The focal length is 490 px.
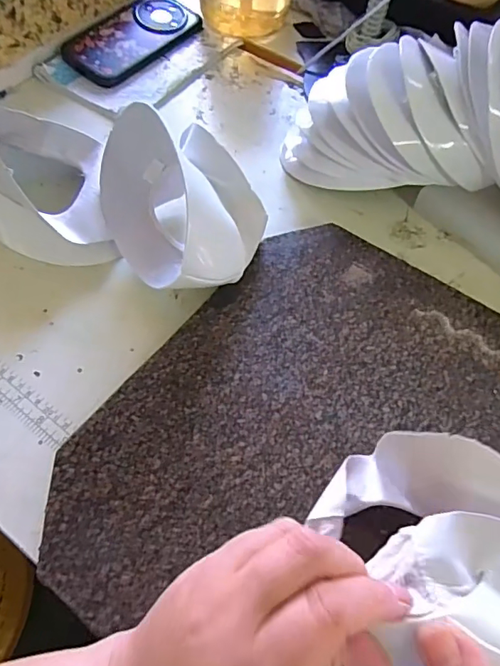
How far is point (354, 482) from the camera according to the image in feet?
0.93

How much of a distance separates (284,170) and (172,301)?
186mm

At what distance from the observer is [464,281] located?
0.43 metres

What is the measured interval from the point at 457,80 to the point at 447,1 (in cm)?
24.6

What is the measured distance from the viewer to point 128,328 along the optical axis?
1.280ft

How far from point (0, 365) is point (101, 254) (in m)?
0.12

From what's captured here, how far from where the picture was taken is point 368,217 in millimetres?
456

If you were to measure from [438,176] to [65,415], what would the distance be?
35.7 cm

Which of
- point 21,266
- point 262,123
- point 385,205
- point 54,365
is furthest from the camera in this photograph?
point 262,123

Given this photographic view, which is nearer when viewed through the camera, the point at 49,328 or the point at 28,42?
the point at 49,328

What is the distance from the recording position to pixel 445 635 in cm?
19.2

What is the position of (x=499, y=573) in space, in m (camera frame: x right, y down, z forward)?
(0.118, 0.113, 0.235)

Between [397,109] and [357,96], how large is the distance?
1.35 inches

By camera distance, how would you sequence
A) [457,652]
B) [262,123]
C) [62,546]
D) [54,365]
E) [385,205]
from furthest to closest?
[262,123]
[385,205]
[54,365]
[62,546]
[457,652]

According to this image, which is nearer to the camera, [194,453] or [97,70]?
[194,453]

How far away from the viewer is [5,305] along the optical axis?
1.321 feet

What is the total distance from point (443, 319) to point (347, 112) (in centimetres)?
19.1

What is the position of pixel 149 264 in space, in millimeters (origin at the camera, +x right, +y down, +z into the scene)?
(-83, -57, 404)

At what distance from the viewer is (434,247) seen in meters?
0.44

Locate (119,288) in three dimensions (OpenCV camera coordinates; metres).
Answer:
(-0.109, -0.037, 0.406)

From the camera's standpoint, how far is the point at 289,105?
0.54 metres

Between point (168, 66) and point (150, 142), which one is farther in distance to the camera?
point (168, 66)

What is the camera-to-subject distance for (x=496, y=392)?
13.96 inches
